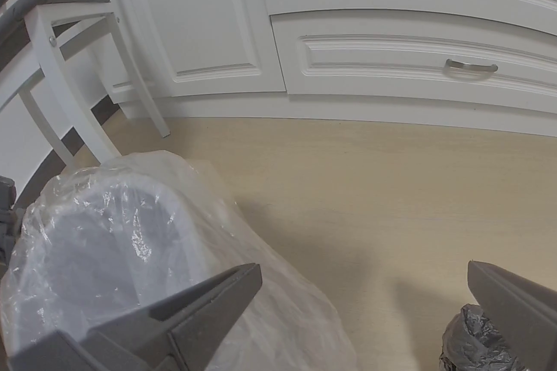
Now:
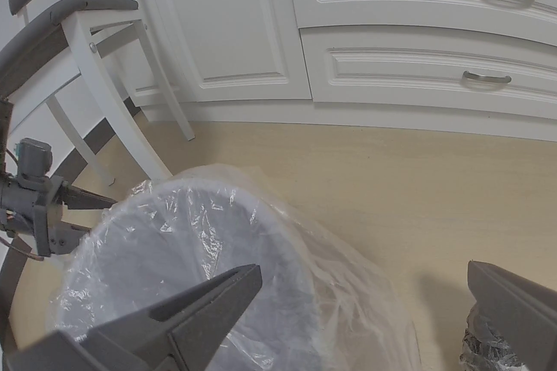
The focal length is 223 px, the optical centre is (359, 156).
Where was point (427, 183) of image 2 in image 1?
[407, 179]
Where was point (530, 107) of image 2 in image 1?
[518, 99]
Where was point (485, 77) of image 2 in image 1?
[470, 65]
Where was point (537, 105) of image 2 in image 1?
[525, 97]
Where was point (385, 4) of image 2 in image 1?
out of view
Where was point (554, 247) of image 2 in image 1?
[545, 248]
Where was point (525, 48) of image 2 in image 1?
[512, 35]
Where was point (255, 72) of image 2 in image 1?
[227, 63]
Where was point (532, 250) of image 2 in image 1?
[521, 252]
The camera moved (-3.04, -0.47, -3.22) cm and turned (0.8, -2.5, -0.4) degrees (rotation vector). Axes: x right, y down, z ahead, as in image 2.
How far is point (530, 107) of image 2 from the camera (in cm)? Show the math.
Match in image 1: (518, 99)
Lens distortion: too large to triangulate
Estimated depth: about 44.8 cm
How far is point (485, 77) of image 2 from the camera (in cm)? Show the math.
Match in image 1: (470, 65)
Lens distortion: too large to triangulate
Estimated depth: about 41.7 cm
